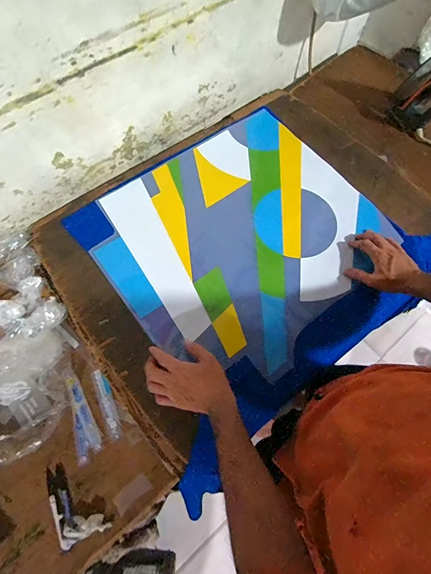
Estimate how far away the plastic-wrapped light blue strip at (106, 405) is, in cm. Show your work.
Edges: (97, 369), (118, 439)
Real size ≈ 13.5 cm
Size in the image = sqrt((118 - 97)^2 + (439 - 369)^2) = 73 px
Focal length ≈ 310 px
Distance from the camera = focal length * real size / size in the image = 310 * 13.5 / 73 = 57.3 cm
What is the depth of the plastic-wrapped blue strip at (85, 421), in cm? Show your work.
Edges: (69, 365), (86, 463)
Real size ≈ 18.2 cm
Size in the image = sqrt((86 - 69)^2 + (463 - 365)^2) = 99 px
Distance from the camera = focal length * real size / size in the image = 310 * 18.2 / 99 = 57.0 cm
